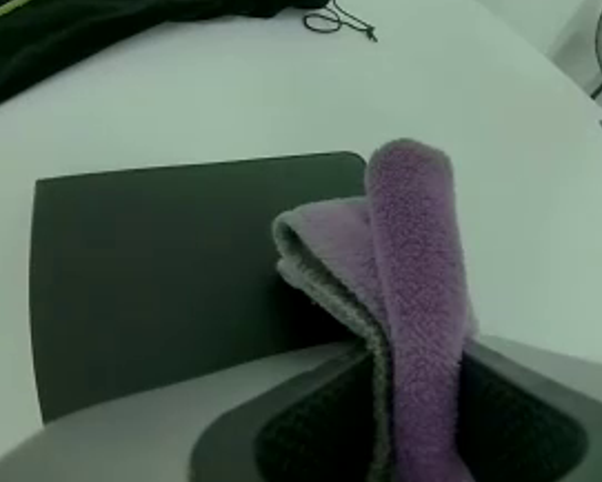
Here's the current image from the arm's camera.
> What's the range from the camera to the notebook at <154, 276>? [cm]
12.3 centimetres
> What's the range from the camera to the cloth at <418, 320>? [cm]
9.4 centimetres
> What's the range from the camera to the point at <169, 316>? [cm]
11.8 centimetres
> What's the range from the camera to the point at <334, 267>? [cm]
11.0 centimetres
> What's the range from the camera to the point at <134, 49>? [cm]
19.5 centimetres
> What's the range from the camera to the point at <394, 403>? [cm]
10.0 centimetres
